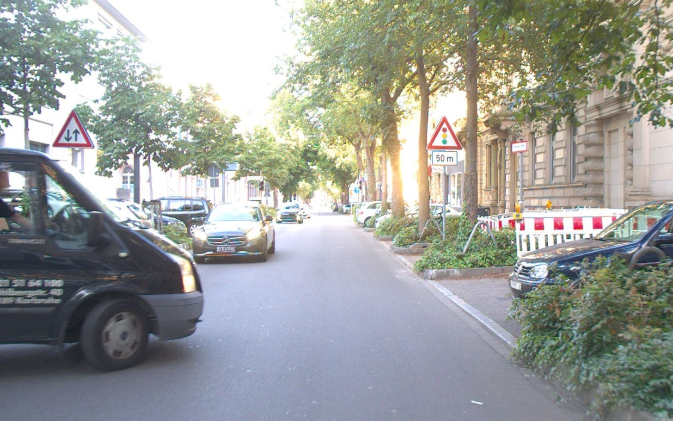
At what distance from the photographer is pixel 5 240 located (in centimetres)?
663

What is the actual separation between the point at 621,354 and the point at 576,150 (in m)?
21.8

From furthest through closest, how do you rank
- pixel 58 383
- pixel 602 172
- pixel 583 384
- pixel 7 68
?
pixel 602 172 > pixel 7 68 > pixel 58 383 > pixel 583 384

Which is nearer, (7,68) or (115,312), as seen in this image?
(115,312)

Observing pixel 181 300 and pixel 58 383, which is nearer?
pixel 58 383

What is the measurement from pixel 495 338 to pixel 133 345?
4054mm

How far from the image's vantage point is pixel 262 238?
740 inches

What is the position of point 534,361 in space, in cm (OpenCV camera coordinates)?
(190, 138, 707)

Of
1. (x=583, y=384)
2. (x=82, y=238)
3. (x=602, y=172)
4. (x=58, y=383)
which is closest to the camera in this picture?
(x=583, y=384)

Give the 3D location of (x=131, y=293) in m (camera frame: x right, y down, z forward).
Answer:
(-1.98, 0.76, 7.37)

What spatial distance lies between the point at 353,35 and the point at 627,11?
9.73m

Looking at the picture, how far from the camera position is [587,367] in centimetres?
585

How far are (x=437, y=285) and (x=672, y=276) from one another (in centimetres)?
728

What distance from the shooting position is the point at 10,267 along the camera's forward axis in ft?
21.8

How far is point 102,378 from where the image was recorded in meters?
6.74

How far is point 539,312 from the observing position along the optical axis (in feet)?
23.7

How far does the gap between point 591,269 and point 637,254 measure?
1.55 ft

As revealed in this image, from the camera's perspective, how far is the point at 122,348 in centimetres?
702

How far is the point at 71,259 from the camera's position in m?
6.85

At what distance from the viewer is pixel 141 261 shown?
23.1 feet

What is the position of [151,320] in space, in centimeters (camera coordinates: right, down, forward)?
(-175, 99, 720)

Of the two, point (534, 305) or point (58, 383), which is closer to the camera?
point (58, 383)

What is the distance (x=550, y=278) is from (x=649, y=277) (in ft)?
4.83
